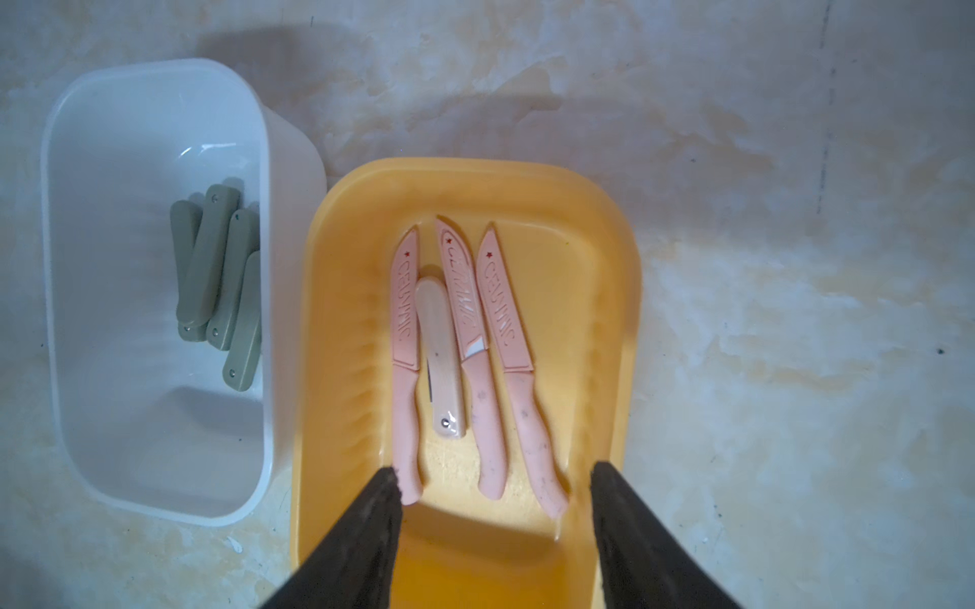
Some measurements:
Operator: If someone crossed the green knives near (209, 265) over to the gripper's opposite side, would it move right or left as seen by the camera?
Robot: Right.
Operator: Is the x-value of the paler folding knife near (440, 348) larger than that of the green knives near (209, 265) in the image?
Robot: Yes.
